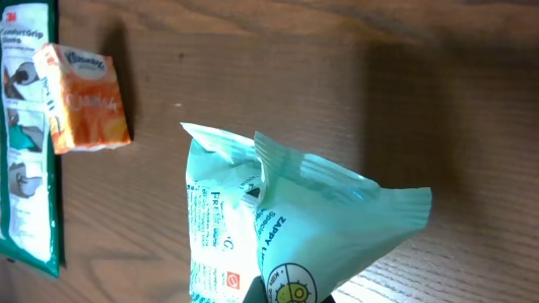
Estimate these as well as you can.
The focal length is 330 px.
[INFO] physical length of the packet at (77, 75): 7.5 cm
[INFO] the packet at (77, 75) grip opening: 5.2 cm
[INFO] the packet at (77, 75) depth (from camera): 23.6 cm
